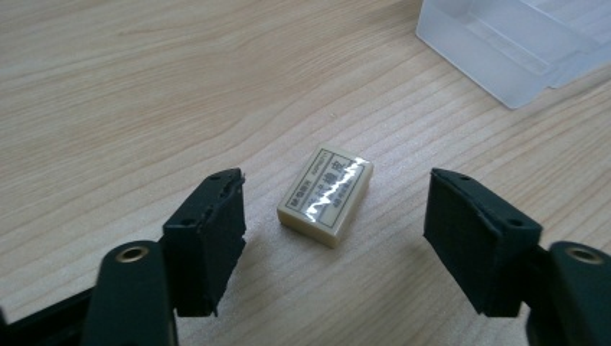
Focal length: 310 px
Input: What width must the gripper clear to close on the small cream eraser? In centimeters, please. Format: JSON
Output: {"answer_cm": 2}
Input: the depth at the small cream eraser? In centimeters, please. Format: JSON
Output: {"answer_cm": 10}
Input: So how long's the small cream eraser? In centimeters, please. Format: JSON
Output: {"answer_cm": 3}
